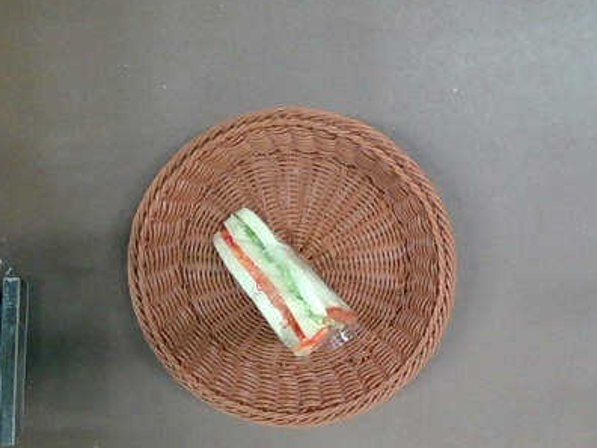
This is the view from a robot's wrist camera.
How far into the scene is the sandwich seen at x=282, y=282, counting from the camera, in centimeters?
48.4 cm

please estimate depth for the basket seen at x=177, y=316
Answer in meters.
0.558 m

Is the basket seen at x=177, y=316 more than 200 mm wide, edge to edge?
Yes

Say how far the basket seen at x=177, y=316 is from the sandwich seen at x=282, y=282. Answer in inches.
5.3 in

